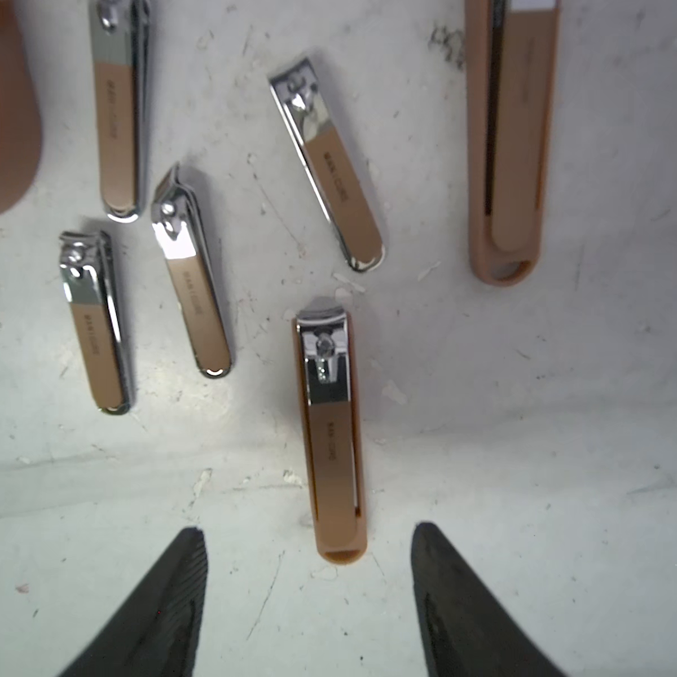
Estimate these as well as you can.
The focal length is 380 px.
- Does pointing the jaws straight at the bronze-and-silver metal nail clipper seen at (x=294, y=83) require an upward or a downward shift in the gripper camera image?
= up
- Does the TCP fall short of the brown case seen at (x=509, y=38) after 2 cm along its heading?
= yes
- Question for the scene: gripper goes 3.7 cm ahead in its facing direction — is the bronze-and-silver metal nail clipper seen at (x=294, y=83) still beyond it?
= yes
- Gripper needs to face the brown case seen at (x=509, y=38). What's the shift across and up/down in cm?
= right by 5.0; up by 10.7
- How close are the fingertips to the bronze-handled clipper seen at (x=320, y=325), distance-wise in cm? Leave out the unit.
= 5.6
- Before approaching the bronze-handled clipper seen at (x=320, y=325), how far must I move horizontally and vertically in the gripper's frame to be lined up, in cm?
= right by 0.4; up by 3.9
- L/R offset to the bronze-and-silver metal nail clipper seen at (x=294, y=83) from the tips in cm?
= left by 0.4
